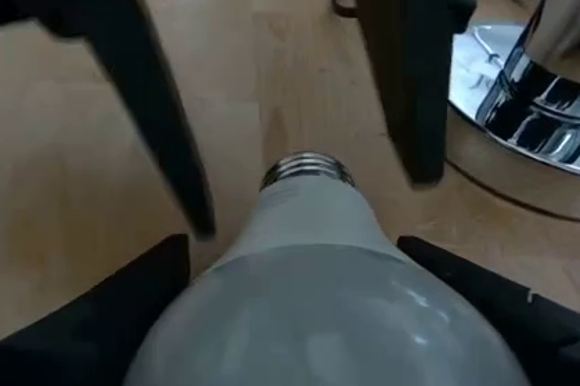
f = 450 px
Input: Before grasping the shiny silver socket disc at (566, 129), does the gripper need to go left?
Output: no
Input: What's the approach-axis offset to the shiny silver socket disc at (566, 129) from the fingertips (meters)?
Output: About 0.05 meters, forward only.
